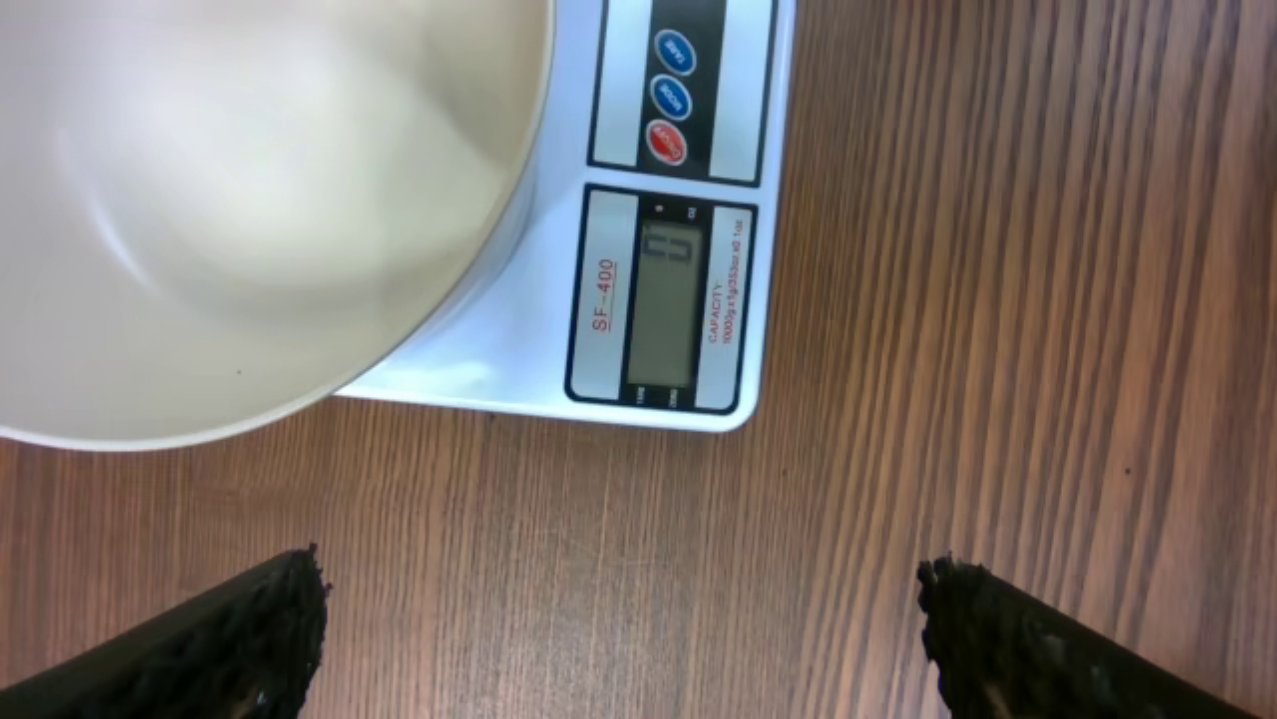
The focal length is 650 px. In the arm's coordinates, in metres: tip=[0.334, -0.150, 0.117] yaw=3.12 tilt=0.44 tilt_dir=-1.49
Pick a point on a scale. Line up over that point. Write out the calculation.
Scale: pixel (609, 332)
Spot straight below the gripper: (655, 454)
Offset right in the picture ≈ -0.014 m
Offset up in the picture ≈ 0.042 m
Picture right, in the arm's axes = (cos(yaw), sin(yaw)) = (cos(3.12), sin(3.12)) = (-1.000, 0.022)
Picture up, in the arm's axes = (-sin(yaw), cos(yaw)) = (-0.022, -1.000)
Move = offset right * picture right + offset up * picture up = -0.014 * (-1.000, 0.022) + 0.042 * (-0.022, -1.000) = (0.013, -0.042) m
New position = tip + move = (0.334, -0.150) + (0.013, -0.042) = (0.347, -0.192) m
Distance to move = sqrt(0.013^2 + (-0.042)^2) = 0.044 m
Lined up to begin with (within 0.02 m)? 0.044 >= 0.02, so no
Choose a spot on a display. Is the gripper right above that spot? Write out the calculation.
Display: pixel (663, 332)
Spot straight below the gripper: (655, 454)
Offset right in the picture ≈ 0.002 m
Offset up in the picture ≈ 0.042 m
Picture right, in the arm's axes = (cos(yaw), sin(yaw)) = (cos(3.12), sin(3.12)) = (-1.000, 0.022)
Picture up, in the arm's axes = (-sin(yaw), cos(yaw)) = (-0.022, -1.000)
Move = offset right * picture right + offset up * picture up = 0.002 * (-1.000, 0.022) + 0.042 * (-0.022, -1.000) = (-0.003, -0.042) m
New position = tip + move = (0.334, -0.150) + (-0.003, -0.042) = (0.331, -0.192) m
Distance to move = sqrt((-0.003)^2 + (-0.042)^2) = 0.042 m
Lined up (within 0.02 m)? 0.042 >= 0.02, so no
